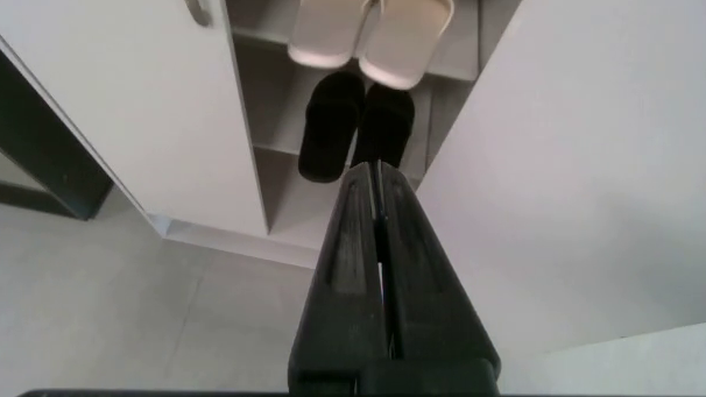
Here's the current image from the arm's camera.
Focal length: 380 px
How far off is the point at (36, 348) from the black slippers near (330, 127) in cm?
Straight line: 77.6 cm.
What depth would a depth sensor at the camera report for the black slippers near (330, 127) in cm?
The black slippers near (330, 127) sits about 64.1 cm away.
Is it the case that the point at (317, 110) lies farther from the camera than the point at (48, 300)? Write 1 for yes and 0 for no.
0
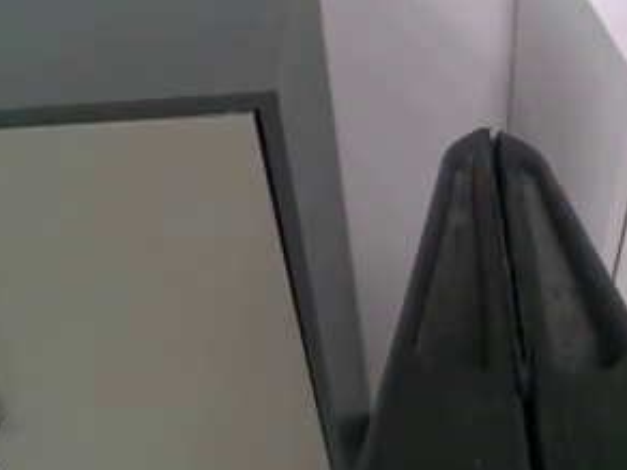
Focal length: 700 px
How far off is the point at (177, 217) from the point at (351, 232) in cm?
Straight line: 38.5 cm.
What depth would a depth sensor at the camera report for the point at (363, 101) in cm?
The point at (363, 101) sits about 67.3 cm away.
Is it the case that the point at (312, 97) lies farther from the camera than the point at (351, 232)? Write 1 for yes and 0 for no.
0
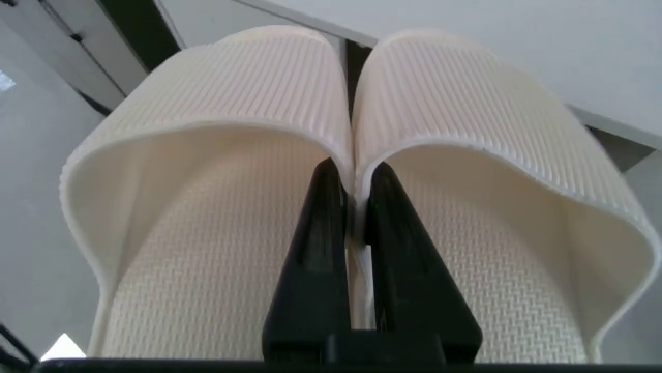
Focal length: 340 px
How far off is the point at (620, 28) from the point at (581, 105) in cm?
Straight line: 11.4 cm.
What depth would a depth sensor at the camera report for the point at (550, 17) in cm?
The point at (550, 17) sits about 32.9 cm away.
Is it the case that the point at (620, 28) lies farther from the camera than the point at (581, 105)? Write 1 for yes and 0 for no.
1
